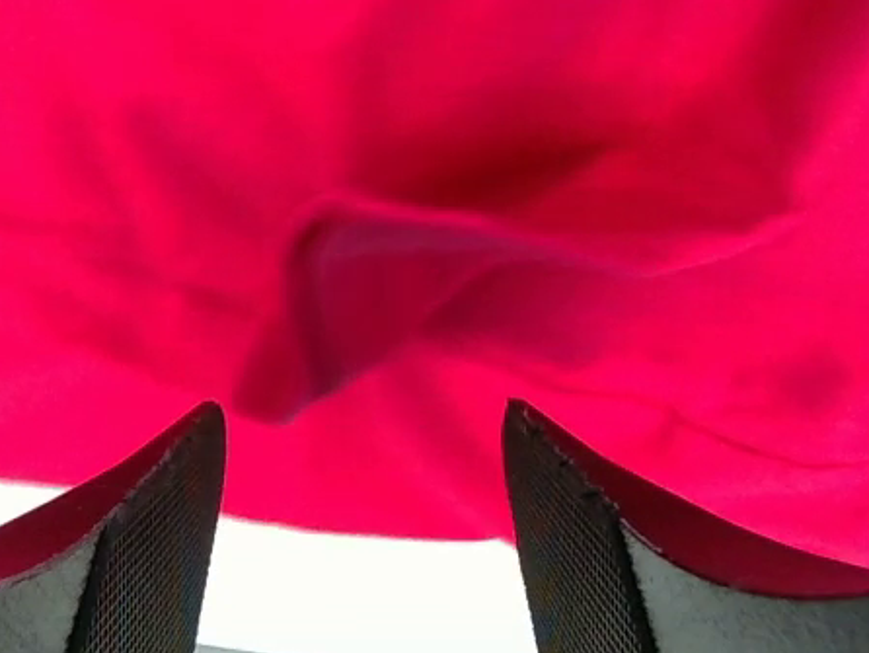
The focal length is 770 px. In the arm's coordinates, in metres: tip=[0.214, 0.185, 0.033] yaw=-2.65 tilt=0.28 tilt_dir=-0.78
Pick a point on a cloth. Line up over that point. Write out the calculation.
Cloth: at (359, 139)
Going straight down, the gripper lands at: (373, 342)
Error right in the image ≈ -0.002 m
Error up in the image ≈ 0.047 m
Image right, in the arm's axes = (cos(yaw), sin(yaw)) = (cos(-2.65), sin(-2.65)) = (-0.882, -0.472)
Image up, in the arm's axes = (-sin(yaw), cos(yaw)) = (0.472, -0.882)
Move = error right * image right + error up * image up = -0.002 * (-0.882, -0.472) + 0.047 * (0.472, -0.882) = (0.024, -0.041) m
New position = tip + move = (0.214, 0.185) + (0.024, -0.041) = (0.238, 0.144) m
Distance to move = sqrt(0.024^2 + (-0.041)^2) = 0.048 m
Lined up to begin with (within 0.02 m)? 0.048 >= 0.02, so no
